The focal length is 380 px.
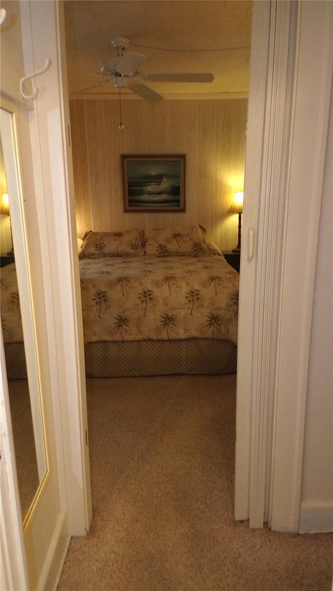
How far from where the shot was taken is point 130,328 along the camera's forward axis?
109 inches

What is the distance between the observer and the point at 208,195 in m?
4.73

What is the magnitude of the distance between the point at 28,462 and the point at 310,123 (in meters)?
1.44

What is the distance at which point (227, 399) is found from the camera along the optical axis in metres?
2.55

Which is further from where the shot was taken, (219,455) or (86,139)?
(86,139)

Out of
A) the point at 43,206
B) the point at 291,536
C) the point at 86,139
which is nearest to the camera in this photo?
the point at 43,206

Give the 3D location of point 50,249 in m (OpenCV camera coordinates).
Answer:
(-0.40, -0.16, 1.30)

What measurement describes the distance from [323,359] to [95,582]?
114cm

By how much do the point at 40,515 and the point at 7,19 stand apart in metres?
1.53

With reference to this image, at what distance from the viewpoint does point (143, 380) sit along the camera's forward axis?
283 cm

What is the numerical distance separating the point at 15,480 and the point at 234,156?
4514mm

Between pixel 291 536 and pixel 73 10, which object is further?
pixel 73 10

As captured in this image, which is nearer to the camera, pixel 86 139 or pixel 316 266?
pixel 316 266

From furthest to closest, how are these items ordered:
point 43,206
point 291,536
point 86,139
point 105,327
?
point 86,139, point 105,327, point 291,536, point 43,206

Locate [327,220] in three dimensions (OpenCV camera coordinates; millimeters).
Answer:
(549, -255, 1295)

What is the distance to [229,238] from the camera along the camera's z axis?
488 cm

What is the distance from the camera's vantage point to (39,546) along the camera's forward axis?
126 centimetres

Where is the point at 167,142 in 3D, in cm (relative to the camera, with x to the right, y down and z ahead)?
(1, -187, 461)

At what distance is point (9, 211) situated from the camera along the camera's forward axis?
110 centimetres

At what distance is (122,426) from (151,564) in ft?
2.99

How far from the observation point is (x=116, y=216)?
4770mm

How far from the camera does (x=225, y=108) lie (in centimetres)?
450

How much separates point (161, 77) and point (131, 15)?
2.28 feet
